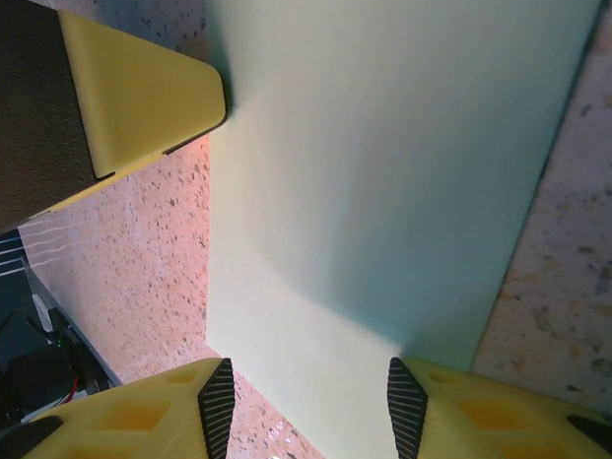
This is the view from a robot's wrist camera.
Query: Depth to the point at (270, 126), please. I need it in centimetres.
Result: about 10.3cm
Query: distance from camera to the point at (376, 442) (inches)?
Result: about 4.2in
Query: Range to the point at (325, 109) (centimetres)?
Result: about 8.7cm
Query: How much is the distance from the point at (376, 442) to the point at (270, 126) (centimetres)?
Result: about 9.2cm
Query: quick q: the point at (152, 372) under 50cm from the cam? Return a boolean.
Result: true
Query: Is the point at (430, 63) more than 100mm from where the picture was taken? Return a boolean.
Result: false
